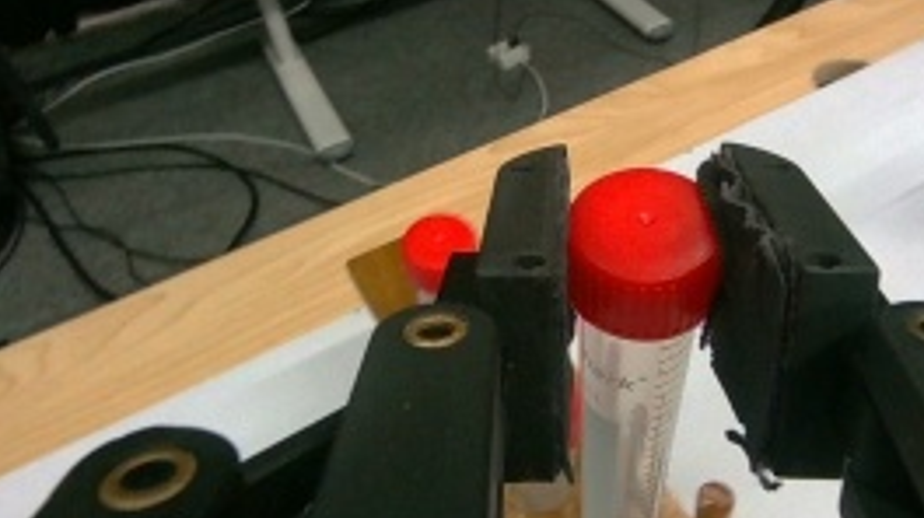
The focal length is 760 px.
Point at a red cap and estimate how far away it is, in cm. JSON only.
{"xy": [645, 246], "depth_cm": 8.2}
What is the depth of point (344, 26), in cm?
181.9
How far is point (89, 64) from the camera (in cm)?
171.7
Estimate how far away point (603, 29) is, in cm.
172.0
